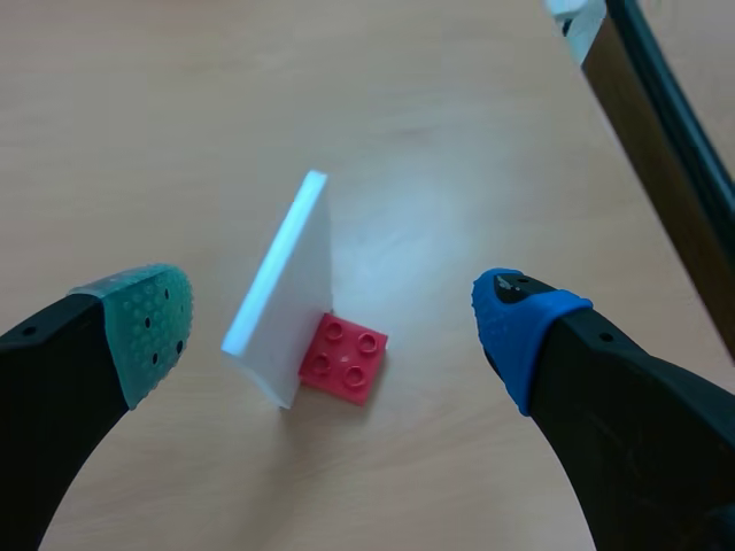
depth of the red brick near 346,359 = 8.2 inches
farther item, pixel 302,382 vs pixel 569,334 = pixel 302,382
further back: pixel 598,388 or pixel 47,80 = pixel 47,80
estimated 3D distance, the red brick near 346,359 to pixel 302,382 = 1.0 inches
distance camera to pixel 157,93 = 11.4 inches
depth to pixel 705,75 = 11.8 inches
depth reading for pixel 109,114 = 11.1 inches
